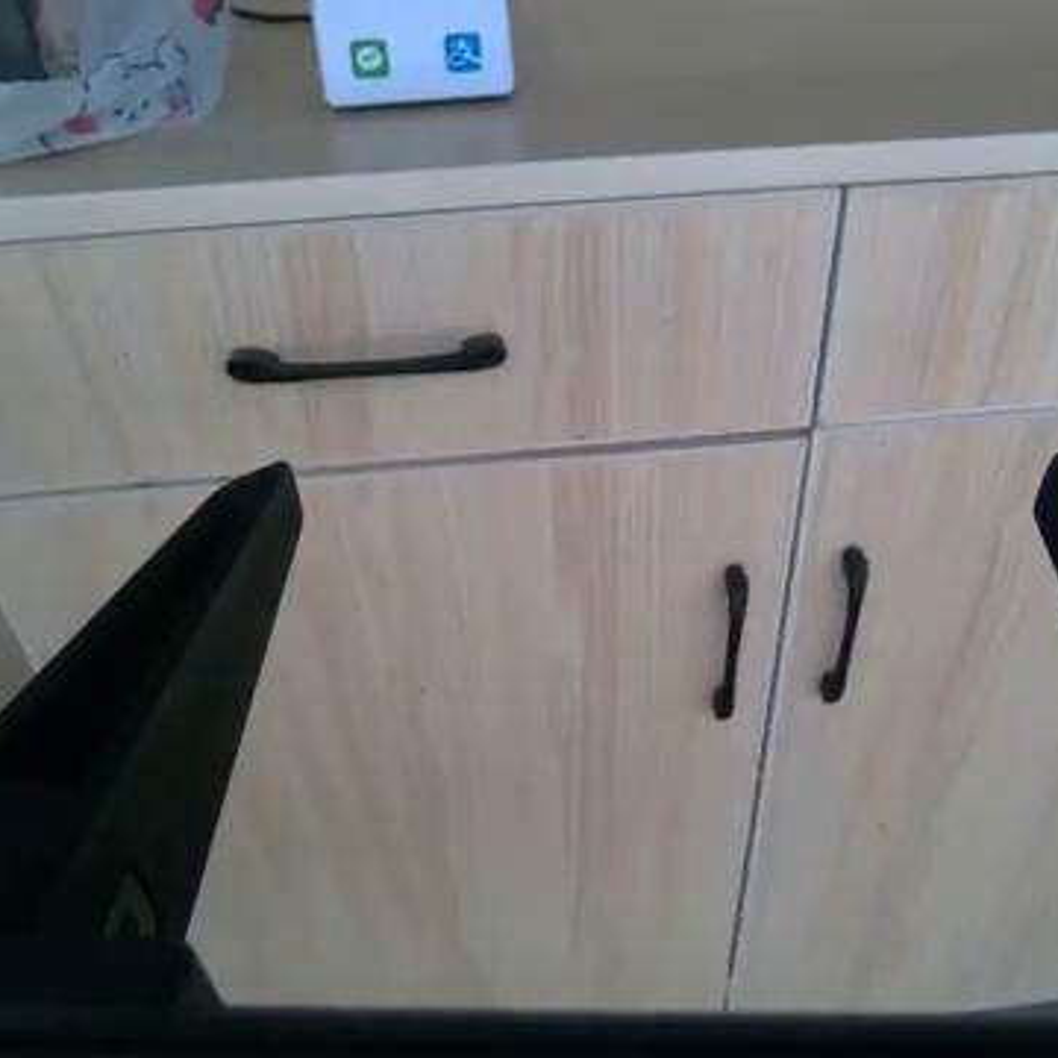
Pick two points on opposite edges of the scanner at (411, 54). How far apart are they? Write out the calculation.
Real size ≈ 9.2 cm
Edges: (318, 54), (512, 54)
Size in the image = 512 - 318 = 194 px
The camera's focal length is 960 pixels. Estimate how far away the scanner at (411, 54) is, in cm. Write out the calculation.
Distance from the camera = focal length × real size / size in the image = 960 × 9.2 / 194 = 45.5 cm
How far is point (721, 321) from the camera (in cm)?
47.1
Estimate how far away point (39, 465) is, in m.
0.475
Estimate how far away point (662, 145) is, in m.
0.424
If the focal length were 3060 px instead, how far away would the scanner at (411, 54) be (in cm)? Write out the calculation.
Distance from the camera = focal length × real size / size in the image = 3060 × 9.2 / 194 = 145.1 cm
